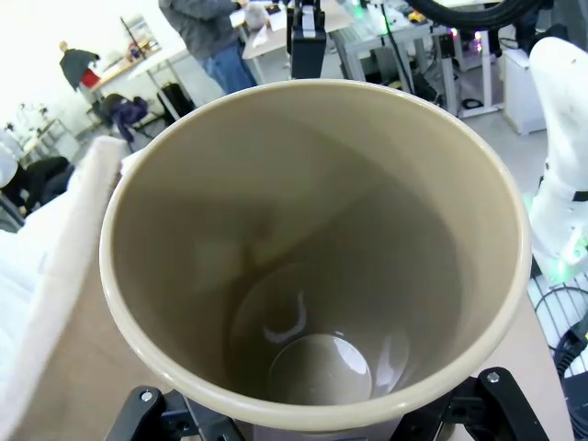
**Question:** What's the length of the vector from the point at (53,114) to the point at (59,127) in feet?
**Answer:** 1.1 ft

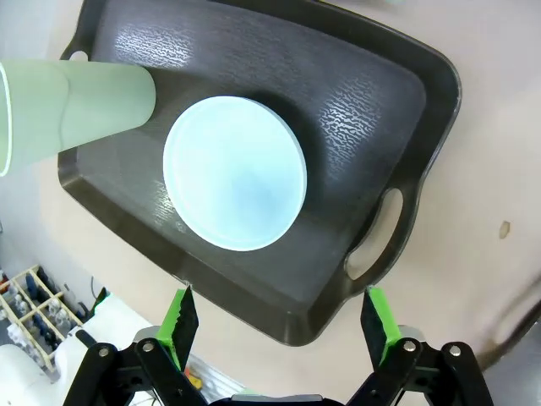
**Question:** What's the length of the vector from the point at (41,384) to the point at (341,246) in feet?
**Answer:** 1.8 ft

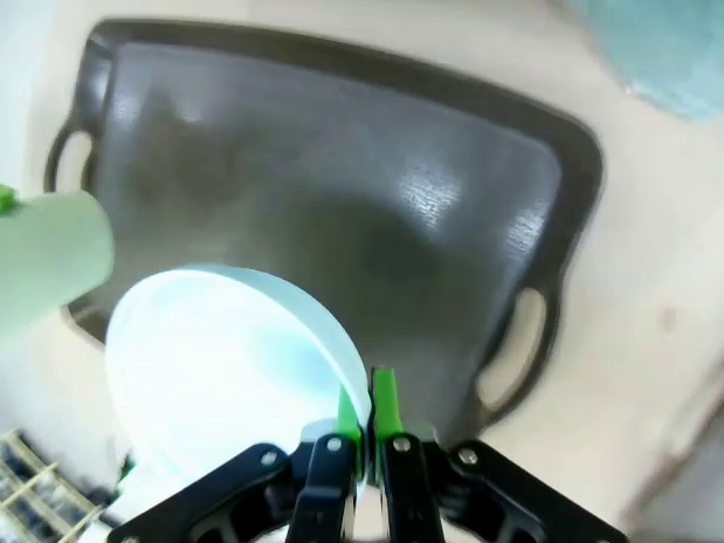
**Question:** What's the length of the vector from the point at (508,396) to the point at (659,194) in feet?
**Answer:** 0.5 ft

